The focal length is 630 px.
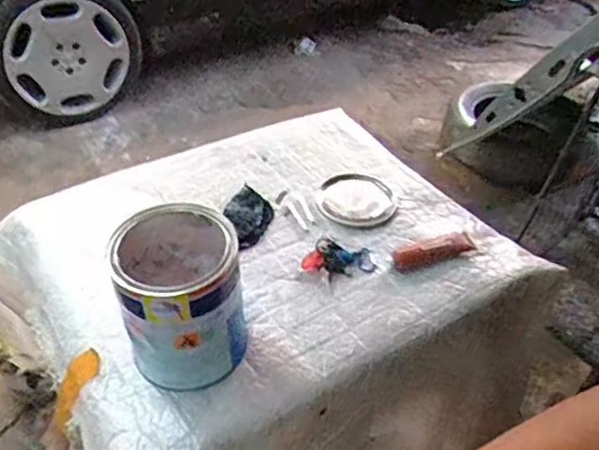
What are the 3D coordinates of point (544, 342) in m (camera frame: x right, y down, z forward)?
(0.552, 0.263, 1.413)

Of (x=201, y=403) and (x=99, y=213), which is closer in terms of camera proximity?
(x=201, y=403)

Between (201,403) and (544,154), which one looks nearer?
(201,403)

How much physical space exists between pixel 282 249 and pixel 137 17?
6.524ft

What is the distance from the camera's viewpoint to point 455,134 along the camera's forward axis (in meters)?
2.567

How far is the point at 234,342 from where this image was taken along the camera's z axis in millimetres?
889

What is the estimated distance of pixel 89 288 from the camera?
0.991m

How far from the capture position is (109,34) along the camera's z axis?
105.12 inches

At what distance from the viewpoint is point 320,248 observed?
1.059 meters

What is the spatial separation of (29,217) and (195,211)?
45.2 centimetres

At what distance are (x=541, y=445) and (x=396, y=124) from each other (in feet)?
8.249

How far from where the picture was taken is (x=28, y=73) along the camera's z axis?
264.2 centimetres

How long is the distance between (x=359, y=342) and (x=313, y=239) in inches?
8.98

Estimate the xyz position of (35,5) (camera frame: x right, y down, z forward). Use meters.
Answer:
(-1.048, -0.871, 2.497)

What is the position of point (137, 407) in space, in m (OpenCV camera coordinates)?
(-0.221, 0.249, 0.856)

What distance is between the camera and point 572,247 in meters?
2.310

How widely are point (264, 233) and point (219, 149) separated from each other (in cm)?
27.5

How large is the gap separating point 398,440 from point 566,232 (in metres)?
1.437

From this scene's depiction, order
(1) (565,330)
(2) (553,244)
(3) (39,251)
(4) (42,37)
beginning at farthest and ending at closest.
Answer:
(4) (42,37) > (2) (553,244) > (1) (565,330) > (3) (39,251)

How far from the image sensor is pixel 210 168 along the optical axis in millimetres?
1261

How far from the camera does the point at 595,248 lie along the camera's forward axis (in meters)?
2.322

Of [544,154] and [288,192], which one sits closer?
[288,192]

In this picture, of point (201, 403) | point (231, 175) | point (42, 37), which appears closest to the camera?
point (201, 403)
